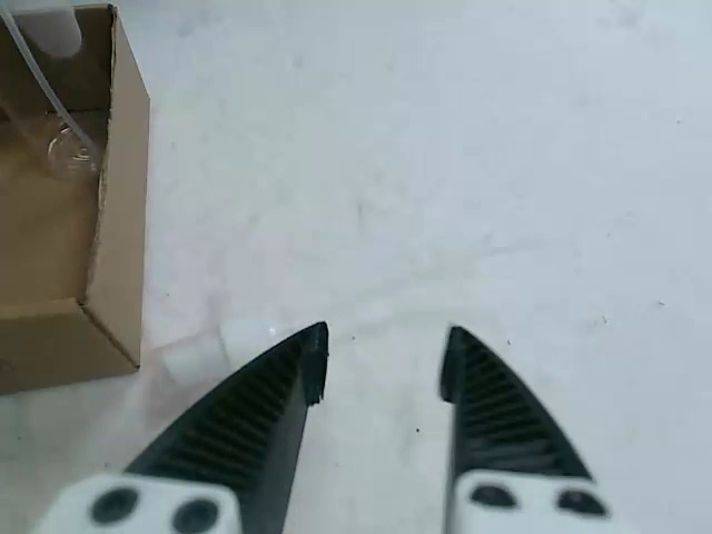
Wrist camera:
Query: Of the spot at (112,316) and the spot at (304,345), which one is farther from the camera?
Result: Depth comparison of the spot at (304,345) and the spot at (112,316): the farther is the spot at (112,316).
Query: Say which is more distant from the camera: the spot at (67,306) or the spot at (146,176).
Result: Checking the spot at (67,306) against the spot at (146,176), the farther from the camera turns out to be the spot at (146,176).
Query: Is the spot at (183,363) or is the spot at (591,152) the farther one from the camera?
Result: Given the spot at (183,363) and the spot at (591,152), the farther one from the lens is the spot at (591,152).
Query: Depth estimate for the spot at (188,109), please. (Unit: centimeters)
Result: Looking through the camera, the spot at (188,109) is about 27 cm away.
